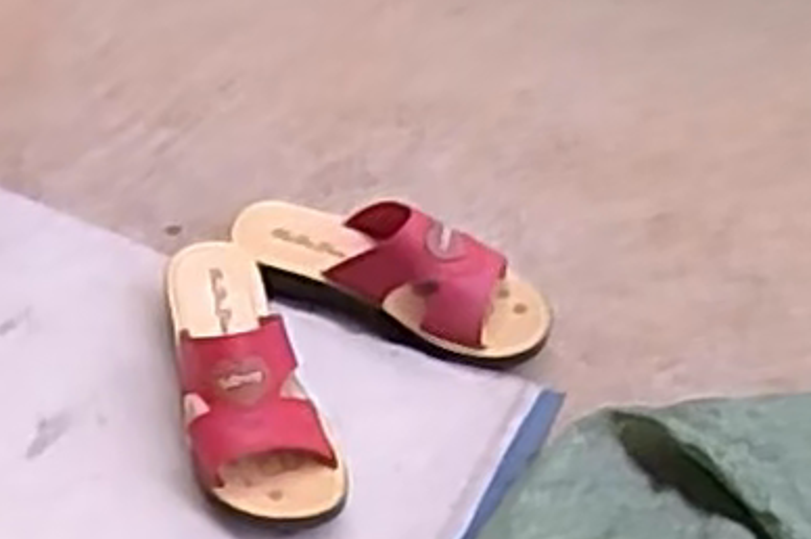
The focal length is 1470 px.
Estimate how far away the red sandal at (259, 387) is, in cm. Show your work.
Edge pixels: (180, 249), (294, 523)
Actual span ≈ 19.2 cm
Span in pixels = √((294 - 180)² + (523 - 249)²) = 297 px
Depth = focal length × actual span / span in pixels = 1470 × 19.2 / 297 = 95.0 cm
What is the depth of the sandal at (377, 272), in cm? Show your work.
Edge pixels: (257, 202), (546, 340)
Actual span ≈ 22.3 cm
Span in pixels = √((546 - 257)² + (340 - 202)²) = 320 px
Depth = focal length × actual span / span in pixels = 1470 × 22.3 / 320 = 102.4 cm
